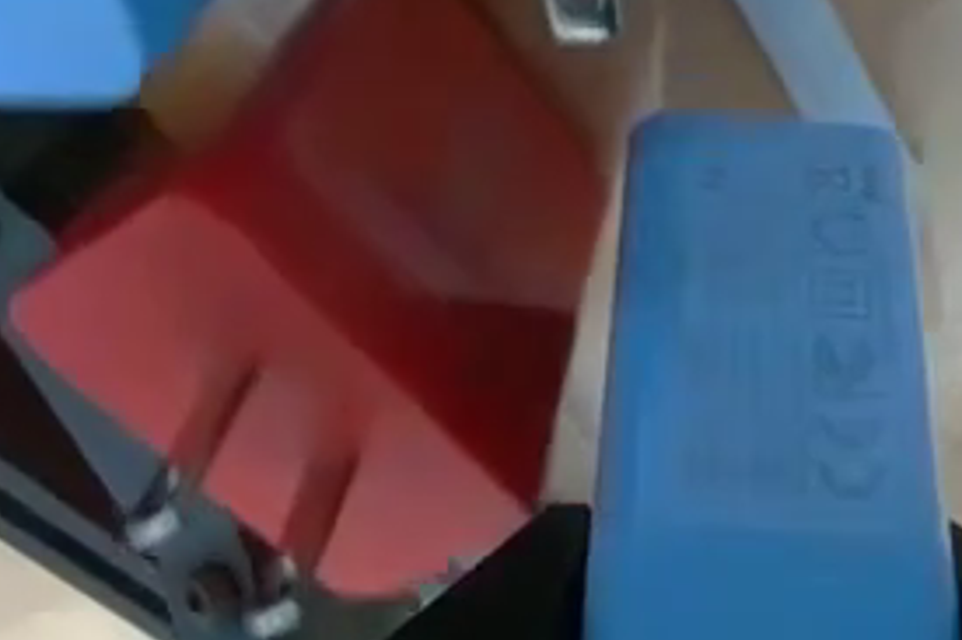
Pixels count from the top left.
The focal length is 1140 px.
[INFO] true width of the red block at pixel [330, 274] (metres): 0.041
